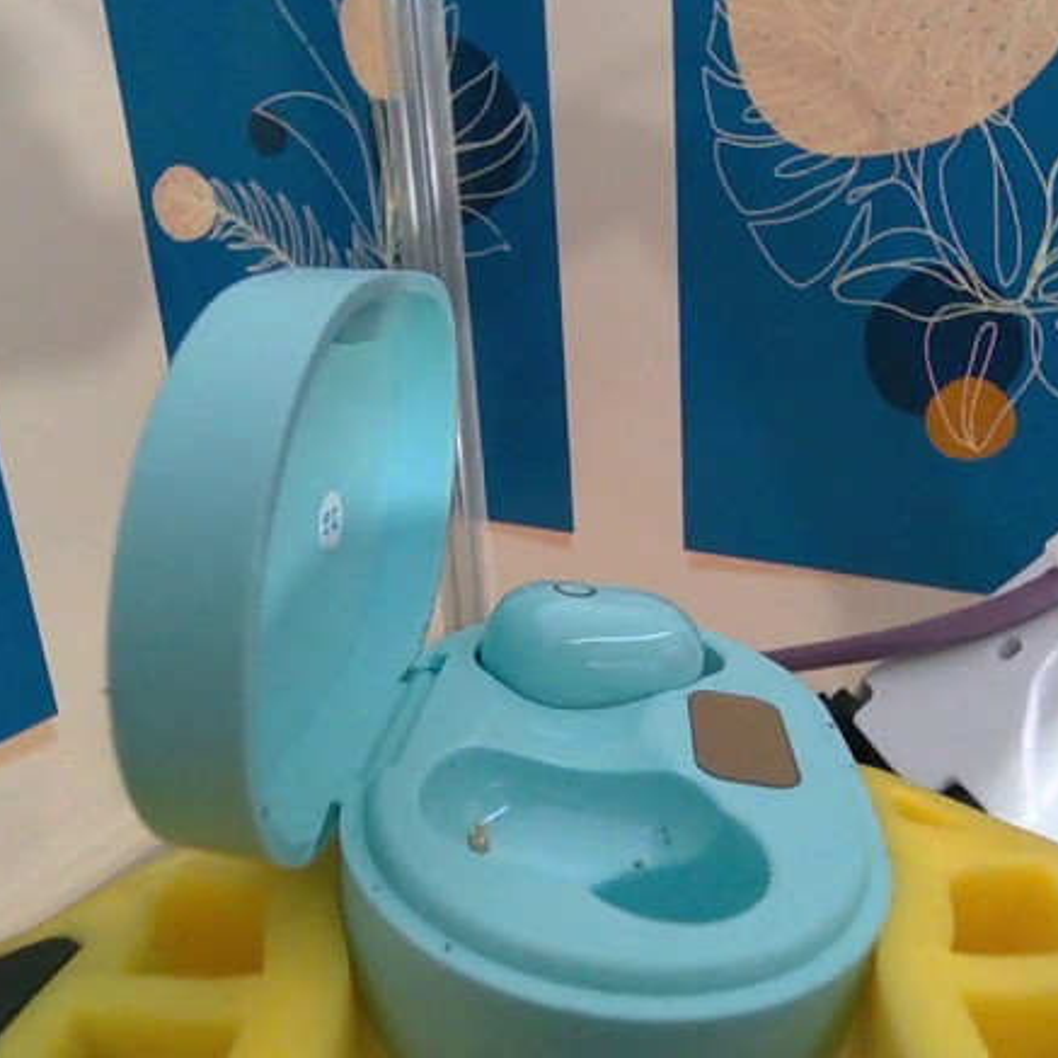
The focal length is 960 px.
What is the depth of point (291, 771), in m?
0.078
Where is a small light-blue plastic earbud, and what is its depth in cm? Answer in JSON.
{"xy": [570, 645], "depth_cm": 9.0}
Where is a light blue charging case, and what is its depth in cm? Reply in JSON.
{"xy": [613, 851], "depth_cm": 7.6}
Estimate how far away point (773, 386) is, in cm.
74.9
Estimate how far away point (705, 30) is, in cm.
70.2
